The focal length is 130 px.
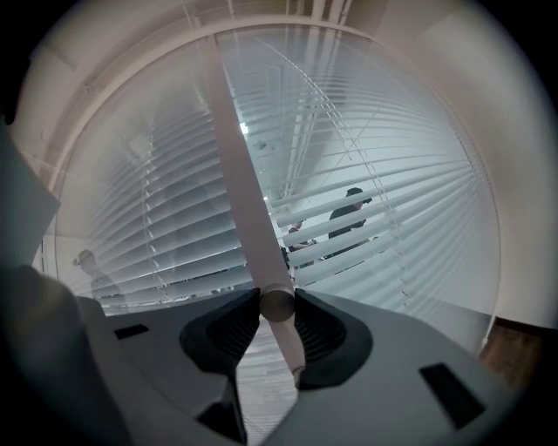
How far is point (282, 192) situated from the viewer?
14.9 centimetres

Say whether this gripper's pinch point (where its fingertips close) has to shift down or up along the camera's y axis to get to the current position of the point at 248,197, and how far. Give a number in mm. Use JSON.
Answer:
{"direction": "up", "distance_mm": 79}

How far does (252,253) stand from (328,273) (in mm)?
87

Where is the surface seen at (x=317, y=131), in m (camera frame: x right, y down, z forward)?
(0.055, -0.134, 0.164)

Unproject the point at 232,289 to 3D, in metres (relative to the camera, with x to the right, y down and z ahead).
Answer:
(-0.056, 0.079, 0.142)

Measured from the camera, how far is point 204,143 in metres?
0.17

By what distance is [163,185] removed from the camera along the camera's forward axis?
16.2 centimetres

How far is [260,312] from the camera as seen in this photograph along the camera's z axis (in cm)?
10.5

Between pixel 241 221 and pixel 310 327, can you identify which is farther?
pixel 241 221

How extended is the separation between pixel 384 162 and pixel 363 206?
87 mm

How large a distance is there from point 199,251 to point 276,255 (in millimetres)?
104

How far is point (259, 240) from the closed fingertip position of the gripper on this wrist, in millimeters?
41

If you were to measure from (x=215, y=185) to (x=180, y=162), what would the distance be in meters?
0.09

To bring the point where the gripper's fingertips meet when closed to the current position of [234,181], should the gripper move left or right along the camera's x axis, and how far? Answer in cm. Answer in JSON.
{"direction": "left", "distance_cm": 3.9}

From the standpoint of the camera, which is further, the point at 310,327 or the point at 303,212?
the point at 303,212

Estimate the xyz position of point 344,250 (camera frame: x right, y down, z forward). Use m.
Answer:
(0.076, 0.032, 0.143)

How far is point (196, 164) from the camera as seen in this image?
163 mm

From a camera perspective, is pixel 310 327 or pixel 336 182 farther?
pixel 336 182

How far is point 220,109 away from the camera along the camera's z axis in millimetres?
144

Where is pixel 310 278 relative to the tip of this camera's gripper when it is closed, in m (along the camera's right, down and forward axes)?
(0.041, 0.008, 0.030)

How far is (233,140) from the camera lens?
135mm

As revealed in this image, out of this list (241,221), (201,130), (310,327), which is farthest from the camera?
(201,130)

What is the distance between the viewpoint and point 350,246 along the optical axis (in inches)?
5.68

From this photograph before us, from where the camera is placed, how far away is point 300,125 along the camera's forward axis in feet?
0.54

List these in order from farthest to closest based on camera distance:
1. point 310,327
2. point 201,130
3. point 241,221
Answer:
point 201,130 > point 241,221 > point 310,327

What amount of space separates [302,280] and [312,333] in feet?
0.21

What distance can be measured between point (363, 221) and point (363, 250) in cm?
3.6
